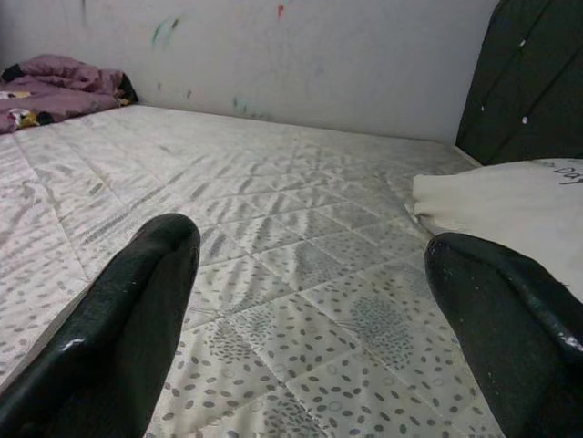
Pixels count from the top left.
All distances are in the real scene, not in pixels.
distance from the spot at pixel (381, 208) to the spot at pixel (319, 191) is roughly 12.9 cm
Of the spot at pixel (294, 290) and the spot at pixel (319, 191), the more distant from the viewpoint is the spot at pixel (319, 191).
The spot at pixel (97, 234) is at a depth of 50.2 cm.
